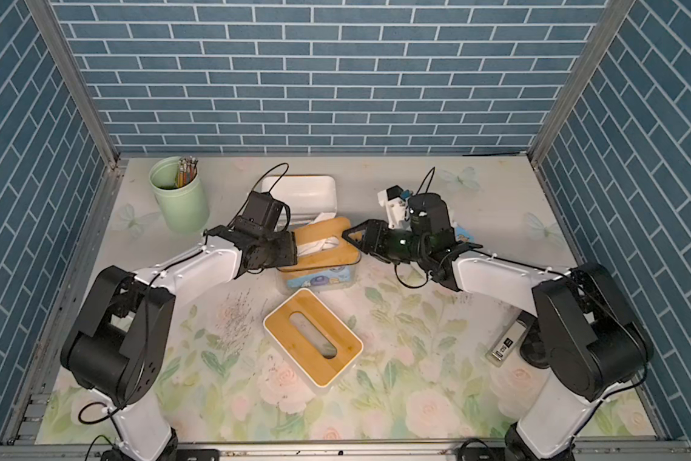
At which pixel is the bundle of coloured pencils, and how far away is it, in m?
(187, 167), 0.958 m
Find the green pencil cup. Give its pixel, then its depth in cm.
(185, 208), 101.9 cm
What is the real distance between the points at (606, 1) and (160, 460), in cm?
119.4
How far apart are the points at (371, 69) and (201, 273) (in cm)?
68.9
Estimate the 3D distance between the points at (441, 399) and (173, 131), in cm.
90.9
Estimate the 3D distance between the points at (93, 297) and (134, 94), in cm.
74.6
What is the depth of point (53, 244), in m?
1.00
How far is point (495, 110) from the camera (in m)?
1.16
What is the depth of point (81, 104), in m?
1.10
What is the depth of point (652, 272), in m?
0.86
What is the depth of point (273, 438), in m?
0.79
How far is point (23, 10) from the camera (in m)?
0.90
